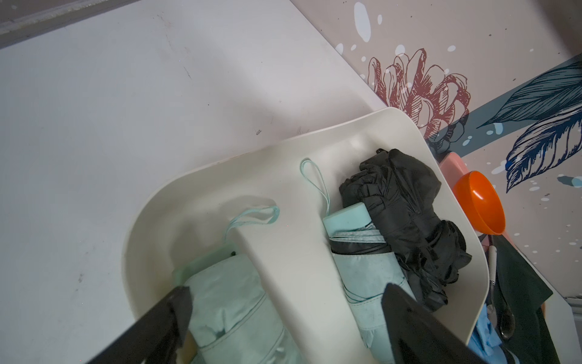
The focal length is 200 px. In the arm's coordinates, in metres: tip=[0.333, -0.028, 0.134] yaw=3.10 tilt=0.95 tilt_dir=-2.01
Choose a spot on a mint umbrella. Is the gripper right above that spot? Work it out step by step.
Mint umbrella: at (226, 302)
Where the gripper would land: (242, 282)
Offset right in the picture: about -0.011 m
Offset up in the picture: about -0.011 m
Picture right, in the arm's axes = (cos(yaw), sin(yaw)) = (cos(3.10), sin(3.10)) = (-0.999, 0.042)
Picture up, in the arm's axes = (-sin(yaw), cos(yaw)) = (-0.042, -0.999)
Move = offset right * picture right + offset up * picture up = -0.011 * (-0.999, 0.042) + (-0.011) * (-0.042, -0.999) = (0.011, 0.011) m
New position = tip + move = (0.333, -0.028) + (0.011, 0.011) = (0.344, -0.017) m
Distance to move = sqrt(0.011^2 + 0.011^2) = 0.016 m
Lined up (within 0.02 m)? 0.016 < 0.02, so yes
